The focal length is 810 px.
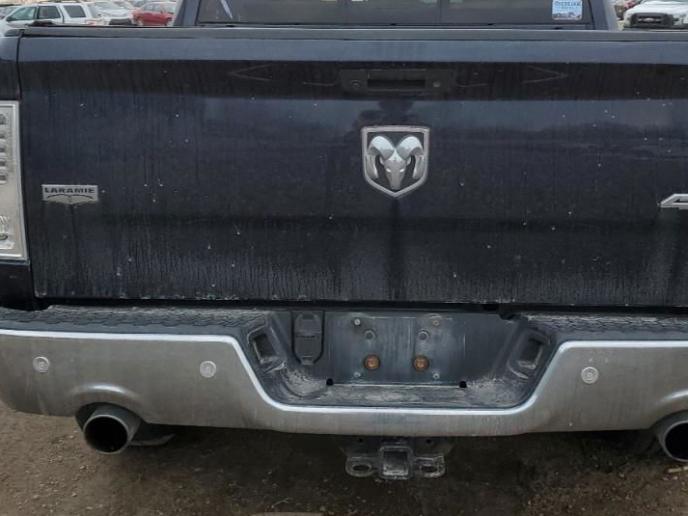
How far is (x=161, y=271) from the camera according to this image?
2.47 metres

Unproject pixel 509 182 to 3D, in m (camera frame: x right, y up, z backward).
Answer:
(0.48, 0.22, -2.30)

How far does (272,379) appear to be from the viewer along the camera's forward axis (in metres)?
2.45

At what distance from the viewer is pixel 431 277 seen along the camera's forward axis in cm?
242

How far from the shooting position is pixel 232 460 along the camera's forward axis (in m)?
3.49

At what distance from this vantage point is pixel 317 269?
2.44 metres

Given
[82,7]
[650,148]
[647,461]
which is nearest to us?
[650,148]

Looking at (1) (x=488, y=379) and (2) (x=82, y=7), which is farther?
(2) (x=82, y=7)

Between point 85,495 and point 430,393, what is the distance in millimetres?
1586

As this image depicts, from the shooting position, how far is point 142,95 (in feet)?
7.61

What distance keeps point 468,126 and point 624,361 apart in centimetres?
78

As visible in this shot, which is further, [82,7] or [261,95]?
[82,7]

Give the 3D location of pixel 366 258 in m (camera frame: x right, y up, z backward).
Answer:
(0.07, 0.00, -2.41)

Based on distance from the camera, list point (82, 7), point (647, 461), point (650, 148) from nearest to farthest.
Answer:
point (650, 148) < point (647, 461) < point (82, 7)

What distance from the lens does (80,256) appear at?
2459mm

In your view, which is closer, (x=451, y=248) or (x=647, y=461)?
(x=451, y=248)

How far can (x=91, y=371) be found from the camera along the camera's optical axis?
95.9 inches

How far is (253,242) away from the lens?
243 centimetres

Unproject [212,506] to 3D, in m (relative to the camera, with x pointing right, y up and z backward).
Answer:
(-0.49, -0.92, -3.18)

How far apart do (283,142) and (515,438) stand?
6.42ft

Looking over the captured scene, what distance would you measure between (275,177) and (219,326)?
0.46m

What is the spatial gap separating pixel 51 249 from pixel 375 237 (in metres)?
0.95

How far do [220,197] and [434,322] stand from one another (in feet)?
2.43
